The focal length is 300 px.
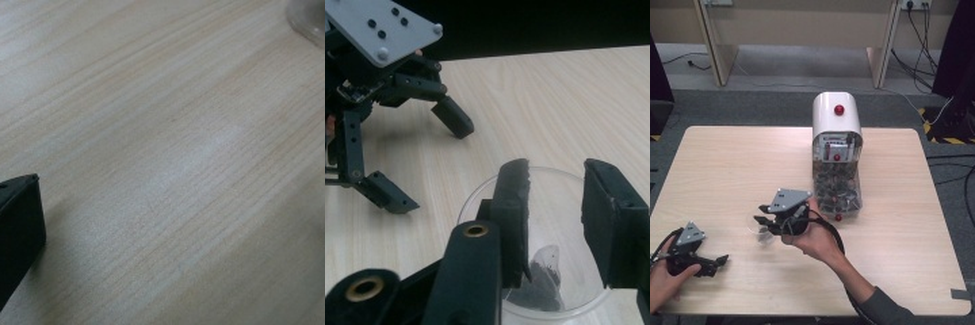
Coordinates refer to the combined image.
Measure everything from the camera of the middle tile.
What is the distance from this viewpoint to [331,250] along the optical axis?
0.222 m

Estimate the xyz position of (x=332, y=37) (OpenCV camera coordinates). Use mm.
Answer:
(-96, -79, 199)

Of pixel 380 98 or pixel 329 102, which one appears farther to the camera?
pixel 380 98

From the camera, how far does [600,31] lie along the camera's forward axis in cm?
86.4

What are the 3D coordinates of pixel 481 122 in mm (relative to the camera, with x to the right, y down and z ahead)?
(-5, -42, 312)

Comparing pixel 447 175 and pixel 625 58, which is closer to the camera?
pixel 447 175

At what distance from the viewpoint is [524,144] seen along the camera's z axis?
28.9cm

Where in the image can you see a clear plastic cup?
(567,197)

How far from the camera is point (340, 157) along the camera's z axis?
21.0 centimetres

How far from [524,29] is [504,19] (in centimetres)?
6.5

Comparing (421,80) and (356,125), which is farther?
(421,80)

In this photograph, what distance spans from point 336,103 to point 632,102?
1.001 feet

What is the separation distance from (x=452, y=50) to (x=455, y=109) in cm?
58.7

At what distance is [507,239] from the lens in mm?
74

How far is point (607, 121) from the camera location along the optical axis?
31.1 cm

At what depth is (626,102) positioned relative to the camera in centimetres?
33.6

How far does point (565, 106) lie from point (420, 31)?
0.189m

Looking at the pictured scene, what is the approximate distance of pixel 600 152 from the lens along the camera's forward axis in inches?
11.01
